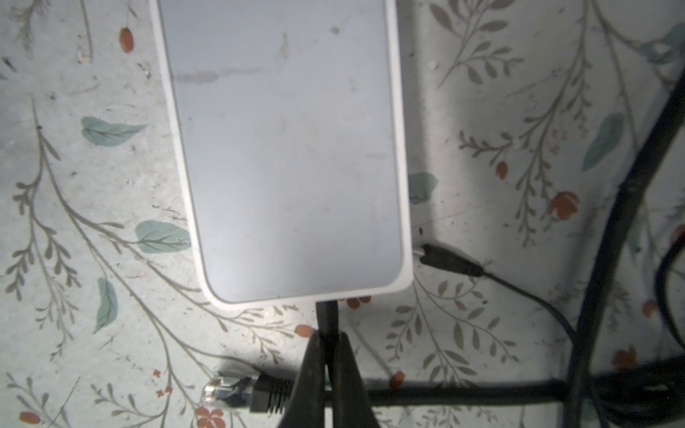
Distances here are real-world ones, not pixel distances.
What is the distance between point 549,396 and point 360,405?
0.361 ft

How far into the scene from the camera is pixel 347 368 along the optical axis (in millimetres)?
73

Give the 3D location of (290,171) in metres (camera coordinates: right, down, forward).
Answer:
(-0.013, -0.011, 0.077)

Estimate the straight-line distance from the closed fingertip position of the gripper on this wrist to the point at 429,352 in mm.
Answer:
52

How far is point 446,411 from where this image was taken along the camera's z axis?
0.117m

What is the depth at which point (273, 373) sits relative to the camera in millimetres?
115

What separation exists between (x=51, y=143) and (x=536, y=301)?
0.708 ft

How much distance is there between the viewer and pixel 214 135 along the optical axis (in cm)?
7.8

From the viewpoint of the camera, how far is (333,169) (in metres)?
0.076

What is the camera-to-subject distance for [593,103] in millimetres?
93

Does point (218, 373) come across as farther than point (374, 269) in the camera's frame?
Yes

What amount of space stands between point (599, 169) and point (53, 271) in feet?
0.778

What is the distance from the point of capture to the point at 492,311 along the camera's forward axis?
0.354ft

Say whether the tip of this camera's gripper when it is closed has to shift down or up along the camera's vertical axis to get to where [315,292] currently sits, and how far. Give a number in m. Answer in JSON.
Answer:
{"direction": "up", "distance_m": 0.025}

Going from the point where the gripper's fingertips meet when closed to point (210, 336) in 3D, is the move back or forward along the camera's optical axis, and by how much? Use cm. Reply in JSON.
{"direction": "forward", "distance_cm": 1.8}

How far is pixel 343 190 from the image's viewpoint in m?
0.076

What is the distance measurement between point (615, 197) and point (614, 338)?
62mm

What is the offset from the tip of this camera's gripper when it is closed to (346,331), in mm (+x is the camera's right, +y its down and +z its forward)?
(9, 3, 16)

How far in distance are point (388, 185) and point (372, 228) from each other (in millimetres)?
14

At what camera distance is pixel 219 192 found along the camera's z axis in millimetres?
79

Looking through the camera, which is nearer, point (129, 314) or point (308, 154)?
point (308, 154)

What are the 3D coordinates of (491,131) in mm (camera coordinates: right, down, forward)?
(64, -29, 95)

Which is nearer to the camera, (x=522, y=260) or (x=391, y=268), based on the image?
(x=391, y=268)

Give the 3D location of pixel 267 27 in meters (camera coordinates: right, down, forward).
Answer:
(-0.019, -0.053, 0.075)

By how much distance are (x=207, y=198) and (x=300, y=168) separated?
3.2cm
